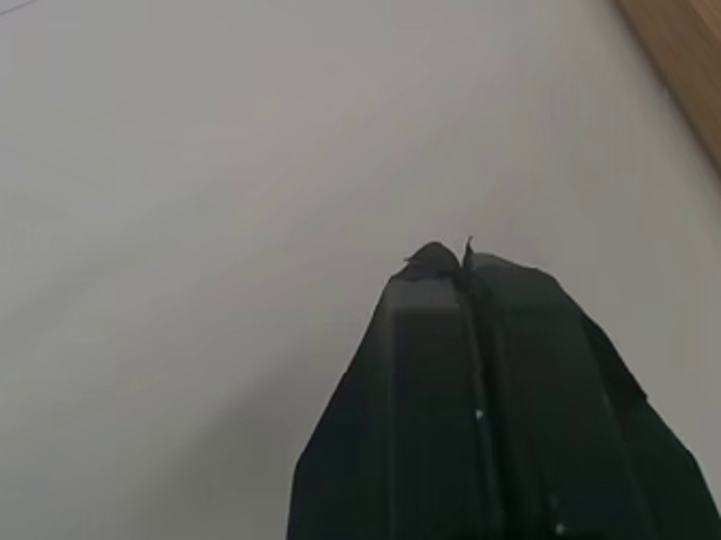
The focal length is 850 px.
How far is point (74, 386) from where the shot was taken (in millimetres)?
158

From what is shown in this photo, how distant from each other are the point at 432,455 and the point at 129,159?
0.444 ft

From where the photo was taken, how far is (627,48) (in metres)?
0.21

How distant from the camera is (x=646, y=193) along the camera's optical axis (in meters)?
0.19

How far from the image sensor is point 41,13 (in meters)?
0.20

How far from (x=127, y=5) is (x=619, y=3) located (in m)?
0.13

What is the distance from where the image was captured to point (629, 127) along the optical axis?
198mm

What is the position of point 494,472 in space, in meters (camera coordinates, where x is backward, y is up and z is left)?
(-0.063, -0.015, -0.010)

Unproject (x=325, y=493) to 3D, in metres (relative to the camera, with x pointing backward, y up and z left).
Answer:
(-0.065, -0.017, 0.003)

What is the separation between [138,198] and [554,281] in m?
0.12

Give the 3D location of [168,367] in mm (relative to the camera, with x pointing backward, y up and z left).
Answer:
(-161, -18, 36)

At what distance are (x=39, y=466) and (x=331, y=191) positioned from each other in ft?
0.25

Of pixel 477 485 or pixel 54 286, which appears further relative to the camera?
pixel 54 286

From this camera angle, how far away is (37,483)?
15.0cm

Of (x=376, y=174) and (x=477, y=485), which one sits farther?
(x=376, y=174)

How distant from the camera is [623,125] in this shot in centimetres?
19.8

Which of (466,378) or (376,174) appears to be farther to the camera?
(376,174)

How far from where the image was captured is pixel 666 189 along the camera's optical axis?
191mm

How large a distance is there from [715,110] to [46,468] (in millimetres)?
154

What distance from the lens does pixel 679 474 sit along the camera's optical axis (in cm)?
6.5

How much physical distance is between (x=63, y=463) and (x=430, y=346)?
101 mm
